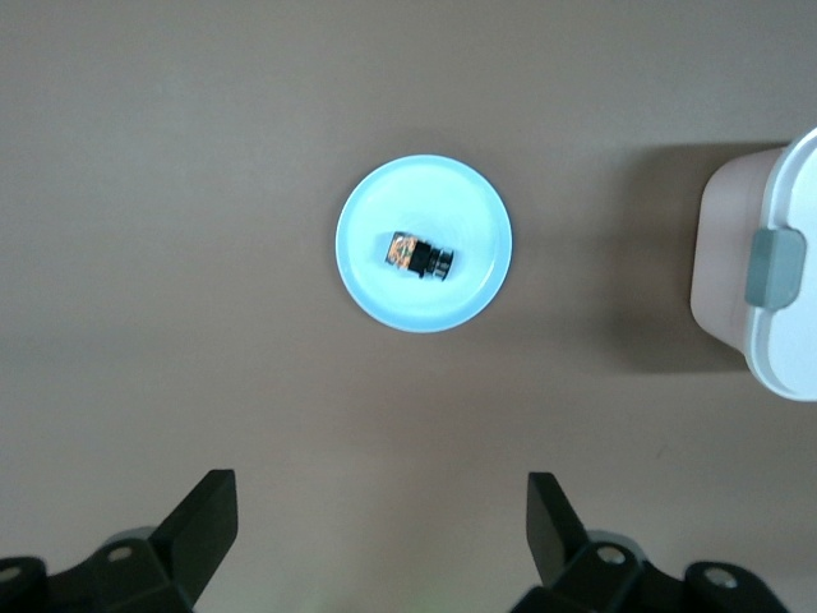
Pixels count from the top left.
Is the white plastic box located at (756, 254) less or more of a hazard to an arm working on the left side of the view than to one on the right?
Less.

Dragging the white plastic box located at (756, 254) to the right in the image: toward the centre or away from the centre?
Away from the centre.

